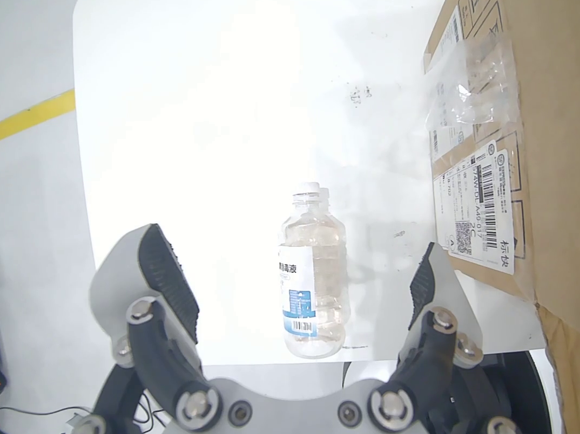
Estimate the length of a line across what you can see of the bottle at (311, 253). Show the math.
Physical size ≈ 17.8 cm
Edges: (308, 182), (316, 358)
Apparent size = √((316 − 308)² + (358 − 182)²) = 176 px
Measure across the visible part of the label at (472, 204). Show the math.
Physical size ≈ 8.2 cm
Edges: (469, 155), (477, 263)
Apparent size = √((477 − 469)² + (263 − 155)²) = 108 px
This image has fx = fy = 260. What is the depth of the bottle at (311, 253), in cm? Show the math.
Distance from the camera = focal length × physical size ÷ apparent size = 260 × 17.8 ÷ 176 = 26.3 cm
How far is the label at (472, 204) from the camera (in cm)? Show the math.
Distance from the camera = focal length × physical size ÷ apparent size = 260 × 8.2 ÷ 108 = 19.7 cm
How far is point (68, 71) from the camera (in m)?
1.07
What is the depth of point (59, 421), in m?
1.17
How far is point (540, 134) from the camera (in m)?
0.11
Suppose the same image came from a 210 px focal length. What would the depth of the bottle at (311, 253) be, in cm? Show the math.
Distance from the camera = focal length × physical size ÷ apparent size = 210 × 17.8 ÷ 176 = 21.2 cm
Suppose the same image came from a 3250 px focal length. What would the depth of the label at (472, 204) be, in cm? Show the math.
Distance from the camera = focal length × physical size ÷ apparent size = 3250 × 8.2 ÷ 108 = 246.8 cm
